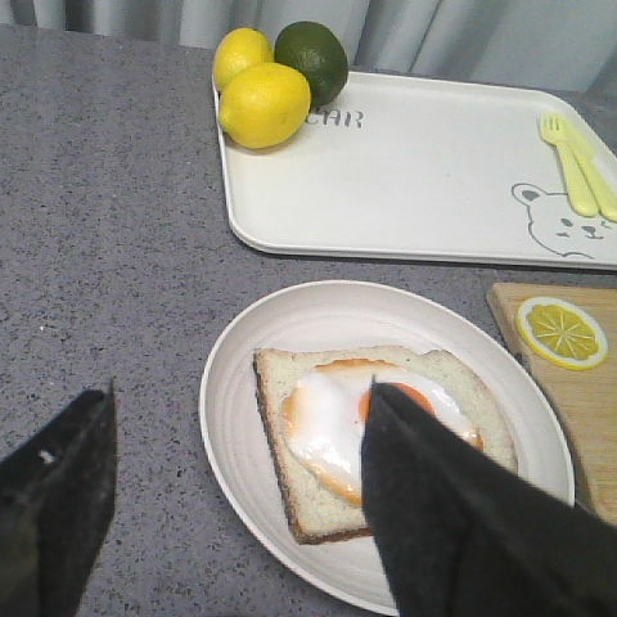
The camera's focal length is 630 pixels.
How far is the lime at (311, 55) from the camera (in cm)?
57.7
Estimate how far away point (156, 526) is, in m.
0.30
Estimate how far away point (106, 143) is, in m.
0.51
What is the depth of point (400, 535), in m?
0.10
